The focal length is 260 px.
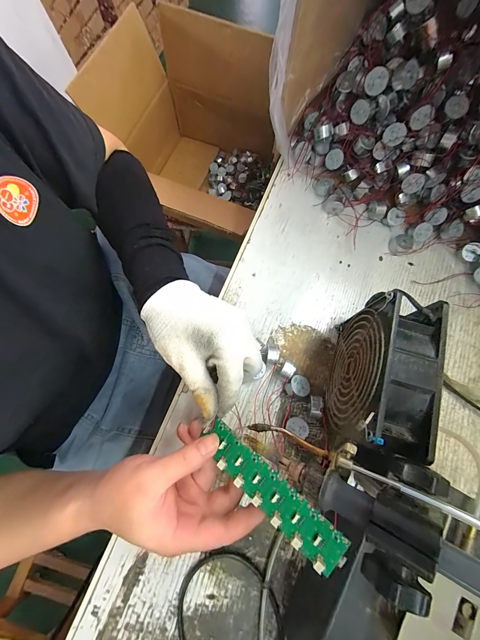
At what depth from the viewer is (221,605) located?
0.245 m

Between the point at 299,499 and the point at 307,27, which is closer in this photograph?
the point at 299,499

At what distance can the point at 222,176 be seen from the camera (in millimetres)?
683

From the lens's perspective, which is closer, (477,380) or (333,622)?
(333,622)

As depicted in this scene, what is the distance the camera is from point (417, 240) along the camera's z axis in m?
0.333

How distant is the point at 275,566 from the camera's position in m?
0.253

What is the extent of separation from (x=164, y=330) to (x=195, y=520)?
15.6 cm

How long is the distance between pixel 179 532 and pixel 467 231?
0.447m

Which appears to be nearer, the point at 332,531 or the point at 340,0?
the point at 332,531

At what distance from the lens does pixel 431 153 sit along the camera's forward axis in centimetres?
29.8

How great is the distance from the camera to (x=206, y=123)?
687 millimetres

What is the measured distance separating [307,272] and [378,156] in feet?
0.530

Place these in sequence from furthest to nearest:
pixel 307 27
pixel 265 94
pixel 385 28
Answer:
pixel 265 94
pixel 385 28
pixel 307 27

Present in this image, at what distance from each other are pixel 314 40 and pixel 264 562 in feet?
1.709

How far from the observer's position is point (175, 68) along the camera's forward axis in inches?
23.49

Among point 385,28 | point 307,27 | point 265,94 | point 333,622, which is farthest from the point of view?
point 265,94

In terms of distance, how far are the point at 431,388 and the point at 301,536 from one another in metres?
0.150

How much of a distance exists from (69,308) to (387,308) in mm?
328

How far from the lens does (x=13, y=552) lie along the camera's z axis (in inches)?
9.51

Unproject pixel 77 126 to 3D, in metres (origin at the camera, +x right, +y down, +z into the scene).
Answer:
(-0.165, -0.196, 0.263)

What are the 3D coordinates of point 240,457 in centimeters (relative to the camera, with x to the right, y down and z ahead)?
(0.1, 12.0, 22.7)

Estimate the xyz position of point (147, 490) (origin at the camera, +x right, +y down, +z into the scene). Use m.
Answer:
(-0.071, 0.131, 0.199)

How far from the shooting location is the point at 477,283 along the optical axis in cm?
31.6
